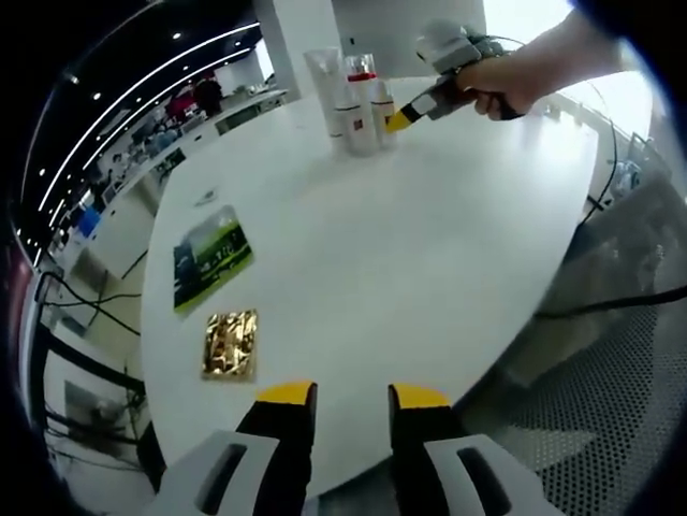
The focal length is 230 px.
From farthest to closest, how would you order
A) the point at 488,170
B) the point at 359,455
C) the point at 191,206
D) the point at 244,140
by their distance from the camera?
the point at 244,140 > the point at 191,206 > the point at 488,170 > the point at 359,455

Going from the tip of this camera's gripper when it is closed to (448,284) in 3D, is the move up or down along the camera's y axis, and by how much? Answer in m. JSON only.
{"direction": "up", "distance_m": 0.048}

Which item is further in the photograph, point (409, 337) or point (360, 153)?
point (360, 153)

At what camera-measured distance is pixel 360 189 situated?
260 mm

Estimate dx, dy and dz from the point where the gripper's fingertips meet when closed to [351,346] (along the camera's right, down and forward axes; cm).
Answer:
(0.1, -0.3, 3.4)

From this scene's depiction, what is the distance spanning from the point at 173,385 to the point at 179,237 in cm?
25.4

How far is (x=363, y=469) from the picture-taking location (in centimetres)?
10.9

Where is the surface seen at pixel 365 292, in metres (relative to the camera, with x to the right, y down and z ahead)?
(0.009, 0.010, 0.181)

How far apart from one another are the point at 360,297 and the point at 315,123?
52.4 centimetres

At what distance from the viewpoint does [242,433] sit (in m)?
0.061

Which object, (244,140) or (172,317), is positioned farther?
(244,140)

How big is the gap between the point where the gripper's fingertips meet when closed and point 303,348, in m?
0.052

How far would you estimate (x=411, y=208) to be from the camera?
0.227 metres

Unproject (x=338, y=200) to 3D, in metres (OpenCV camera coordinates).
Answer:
(-0.018, -0.094, 0.254)

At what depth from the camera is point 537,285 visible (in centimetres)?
15.4

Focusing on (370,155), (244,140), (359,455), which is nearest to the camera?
(359,455)

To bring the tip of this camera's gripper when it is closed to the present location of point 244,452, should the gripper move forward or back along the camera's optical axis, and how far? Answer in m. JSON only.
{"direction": "back", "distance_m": 0.072}

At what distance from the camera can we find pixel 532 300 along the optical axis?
148mm

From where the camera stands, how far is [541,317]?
139mm

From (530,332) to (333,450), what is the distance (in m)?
0.169

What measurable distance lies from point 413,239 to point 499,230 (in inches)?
3.72

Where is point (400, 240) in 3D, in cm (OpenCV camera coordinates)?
(4.3, -3.8, 20.5)

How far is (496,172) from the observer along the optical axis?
0.252 m

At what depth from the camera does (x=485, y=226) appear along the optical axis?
0.199 metres

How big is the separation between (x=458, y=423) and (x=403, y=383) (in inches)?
2.76

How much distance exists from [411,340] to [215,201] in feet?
1.247
